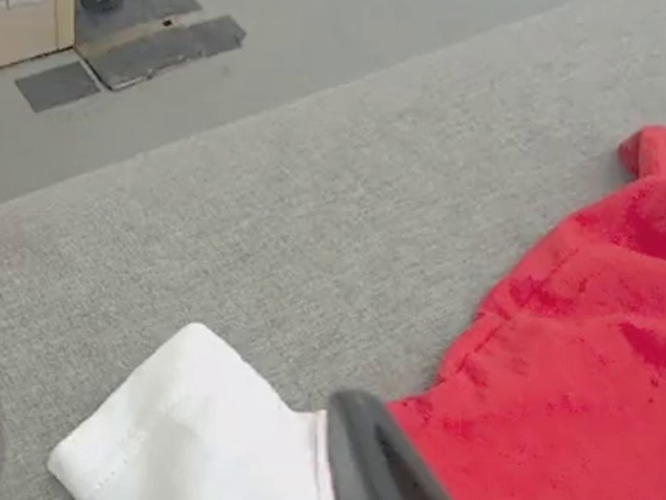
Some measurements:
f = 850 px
- the spot at x=125, y=170 camera depth: 0.328 m
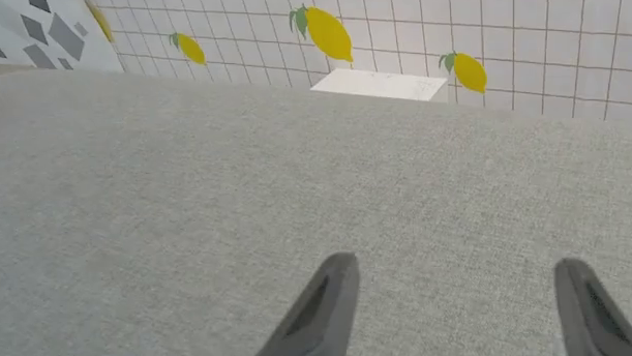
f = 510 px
- the spot at x=16, y=213 camera depth: 0.283 m
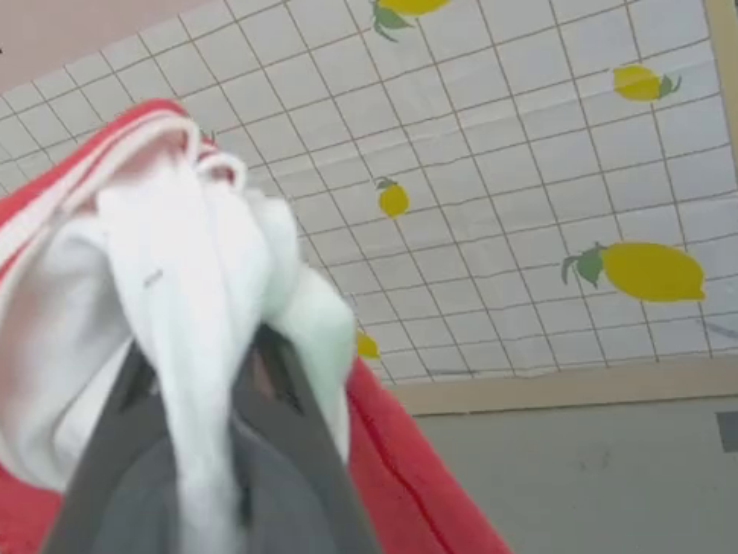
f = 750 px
- the spot at x=327, y=192 camera depth: 0.790 m
